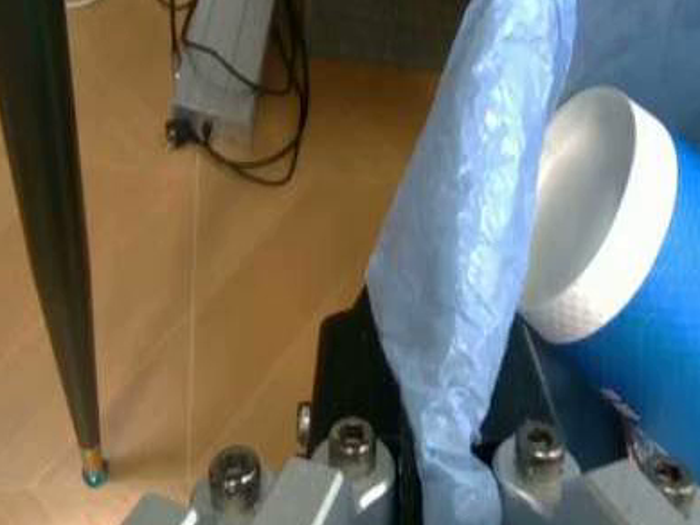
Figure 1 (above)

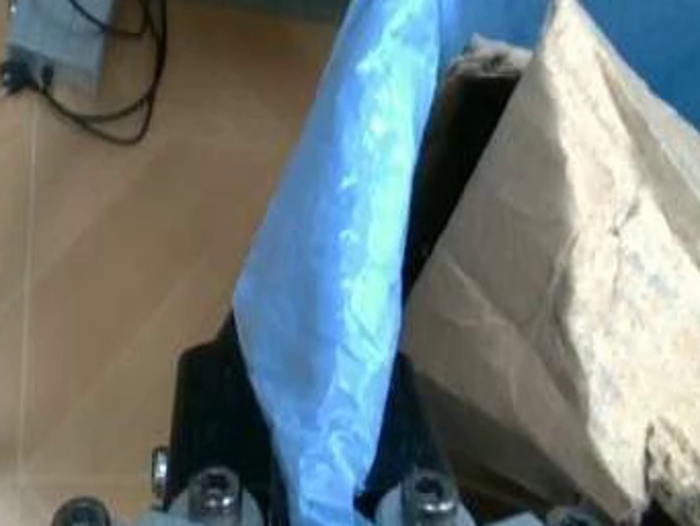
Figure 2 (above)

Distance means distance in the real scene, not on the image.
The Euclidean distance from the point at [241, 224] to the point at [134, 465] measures 0.311 meters.
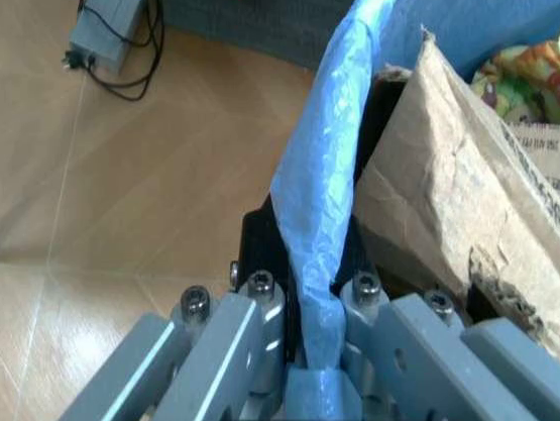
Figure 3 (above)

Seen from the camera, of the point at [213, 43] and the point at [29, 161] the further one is the point at [213, 43].
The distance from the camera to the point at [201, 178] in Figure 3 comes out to 0.902 meters.
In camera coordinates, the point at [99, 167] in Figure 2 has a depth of 0.921 meters.
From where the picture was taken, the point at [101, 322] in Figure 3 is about 0.733 meters away.
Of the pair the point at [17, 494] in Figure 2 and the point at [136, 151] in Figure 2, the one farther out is the point at [136, 151] in Figure 2.
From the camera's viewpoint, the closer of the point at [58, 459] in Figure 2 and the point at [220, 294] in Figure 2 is the point at [58, 459] in Figure 2.
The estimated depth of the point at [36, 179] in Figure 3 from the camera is 0.777 meters.
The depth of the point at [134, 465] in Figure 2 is 0.800 meters.
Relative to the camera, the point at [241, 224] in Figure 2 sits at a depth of 0.975 meters.
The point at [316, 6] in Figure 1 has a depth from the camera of 1.068 meters.
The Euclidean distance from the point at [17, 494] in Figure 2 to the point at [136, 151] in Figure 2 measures 0.406 meters.
